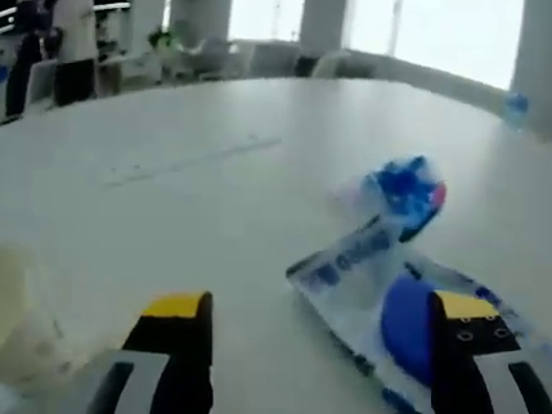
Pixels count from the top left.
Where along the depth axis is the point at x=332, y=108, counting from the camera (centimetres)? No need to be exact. 67
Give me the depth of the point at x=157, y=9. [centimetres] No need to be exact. 395
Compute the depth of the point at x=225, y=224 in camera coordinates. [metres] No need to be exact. 0.25
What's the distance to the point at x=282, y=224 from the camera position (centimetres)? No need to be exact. 25
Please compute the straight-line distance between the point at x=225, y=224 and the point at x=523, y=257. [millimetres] 319
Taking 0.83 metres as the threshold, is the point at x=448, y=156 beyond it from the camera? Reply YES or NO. NO.
